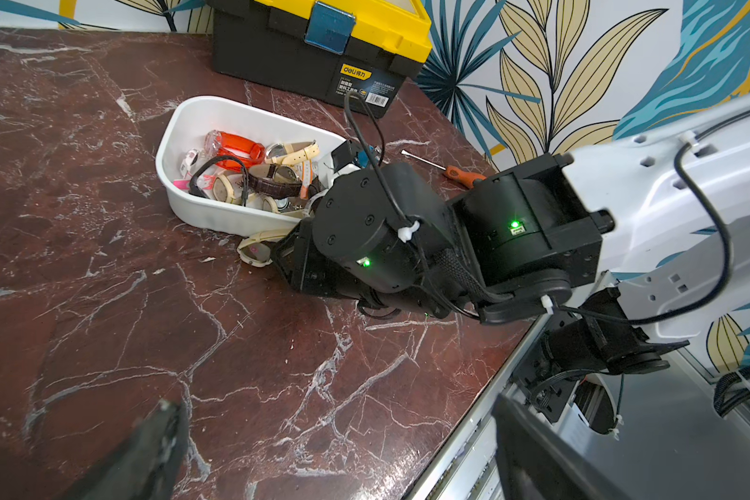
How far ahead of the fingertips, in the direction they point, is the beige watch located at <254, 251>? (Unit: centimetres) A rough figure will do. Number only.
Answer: 27
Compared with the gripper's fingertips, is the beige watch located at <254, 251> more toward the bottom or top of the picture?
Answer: top
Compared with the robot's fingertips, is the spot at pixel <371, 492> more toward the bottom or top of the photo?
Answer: bottom
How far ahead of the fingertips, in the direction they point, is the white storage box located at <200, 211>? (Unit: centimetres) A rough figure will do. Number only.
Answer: 24
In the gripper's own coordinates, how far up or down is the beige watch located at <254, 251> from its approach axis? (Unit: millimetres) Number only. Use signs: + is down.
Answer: 101
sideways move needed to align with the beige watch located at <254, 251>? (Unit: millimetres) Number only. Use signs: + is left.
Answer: 100
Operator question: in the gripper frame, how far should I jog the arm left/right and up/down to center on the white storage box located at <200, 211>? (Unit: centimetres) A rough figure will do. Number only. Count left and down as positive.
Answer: [14, 4]
